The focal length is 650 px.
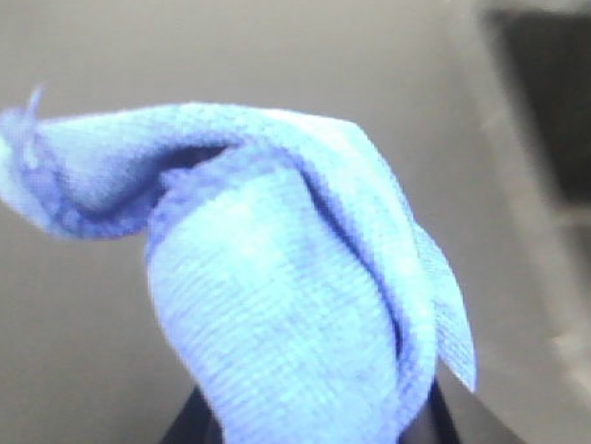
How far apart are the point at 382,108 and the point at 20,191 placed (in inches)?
16.68

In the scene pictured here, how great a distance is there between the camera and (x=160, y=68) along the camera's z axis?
1.691 ft

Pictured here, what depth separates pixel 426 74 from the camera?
1.753 ft

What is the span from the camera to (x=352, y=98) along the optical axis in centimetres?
50.4

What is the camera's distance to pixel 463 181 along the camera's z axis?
1.458 feet

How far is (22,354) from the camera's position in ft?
1.099

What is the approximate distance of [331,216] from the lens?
0.090 metres

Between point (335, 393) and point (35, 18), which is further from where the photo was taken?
point (35, 18)

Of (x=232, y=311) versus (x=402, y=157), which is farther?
(x=402, y=157)

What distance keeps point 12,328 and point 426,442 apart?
11.83 inches

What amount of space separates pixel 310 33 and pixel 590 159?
0.387 m

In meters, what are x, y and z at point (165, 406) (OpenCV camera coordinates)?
(-0.063, 0.089, 0.319)

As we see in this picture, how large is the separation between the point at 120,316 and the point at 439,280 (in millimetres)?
268

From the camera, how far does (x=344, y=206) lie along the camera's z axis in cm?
9.0

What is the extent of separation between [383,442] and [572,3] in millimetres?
649

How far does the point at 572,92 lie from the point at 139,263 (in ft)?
1.682

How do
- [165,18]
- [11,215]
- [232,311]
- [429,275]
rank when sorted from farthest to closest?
[165,18] → [11,215] → [429,275] → [232,311]

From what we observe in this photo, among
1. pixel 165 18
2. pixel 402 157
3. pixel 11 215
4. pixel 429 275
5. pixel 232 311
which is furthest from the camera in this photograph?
pixel 165 18

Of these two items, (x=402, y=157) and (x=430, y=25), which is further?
(x=430, y=25)

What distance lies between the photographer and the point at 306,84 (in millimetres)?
514

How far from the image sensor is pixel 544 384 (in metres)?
0.338

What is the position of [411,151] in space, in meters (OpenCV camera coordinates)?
(0.083, -0.051, 0.464)

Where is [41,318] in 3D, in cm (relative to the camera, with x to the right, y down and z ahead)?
(-13.3, 5.1, 35.0)
